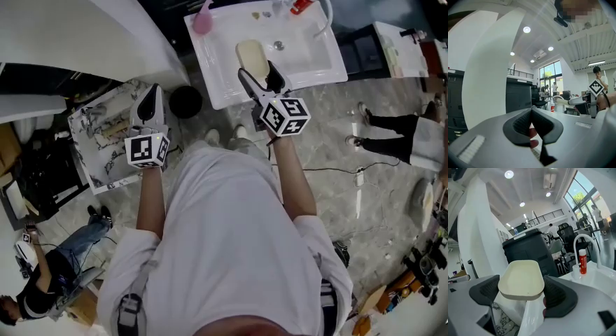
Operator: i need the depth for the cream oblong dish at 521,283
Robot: Close to 9cm.
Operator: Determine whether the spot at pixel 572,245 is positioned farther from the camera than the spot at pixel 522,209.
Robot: no
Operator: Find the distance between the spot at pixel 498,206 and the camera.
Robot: It's 355cm away.
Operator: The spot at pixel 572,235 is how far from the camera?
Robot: 148cm from the camera.
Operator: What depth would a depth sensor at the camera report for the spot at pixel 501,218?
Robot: The camera is 486cm from the spot at pixel 501,218.
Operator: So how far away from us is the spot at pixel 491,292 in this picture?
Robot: Approximately 6cm.
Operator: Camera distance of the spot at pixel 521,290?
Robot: The spot at pixel 521,290 sits about 8cm away.
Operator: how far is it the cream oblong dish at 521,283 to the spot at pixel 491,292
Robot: approx 5cm
